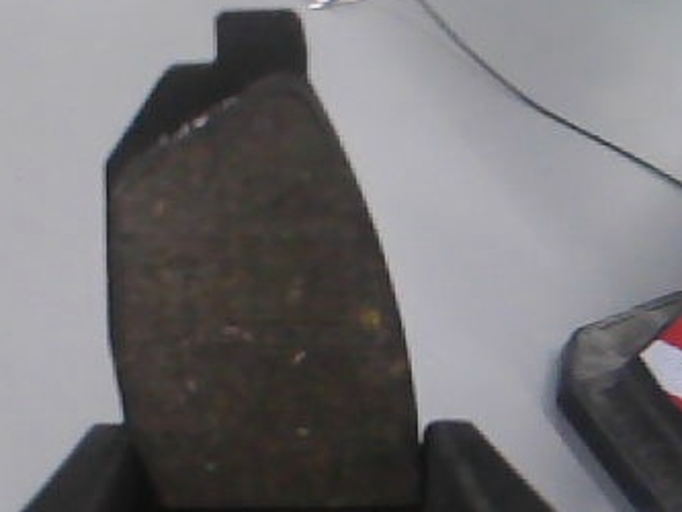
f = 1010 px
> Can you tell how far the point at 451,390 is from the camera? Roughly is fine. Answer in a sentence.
The range from the camera to the point at 451,390 is 1.4 metres.
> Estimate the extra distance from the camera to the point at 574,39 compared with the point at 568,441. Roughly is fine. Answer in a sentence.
Taking the point at 568,441 as the reference, the point at 574,39 is farther away by 0.7 metres.
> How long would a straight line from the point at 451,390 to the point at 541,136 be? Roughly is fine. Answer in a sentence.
The segment joining the point at 451,390 and the point at 541,136 has a length of 0.6 metres.
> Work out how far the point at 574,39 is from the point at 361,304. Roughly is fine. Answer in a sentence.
The point at 361,304 lies at a distance from the point at 574,39 of about 2.1 metres.
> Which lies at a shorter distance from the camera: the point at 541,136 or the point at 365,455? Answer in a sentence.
Checking the point at 541,136 against the point at 365,455, the one with less depth is the point at 365,455.
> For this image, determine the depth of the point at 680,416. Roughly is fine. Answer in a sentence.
The camera depth at the point at 680,416 is 1.4 metres.
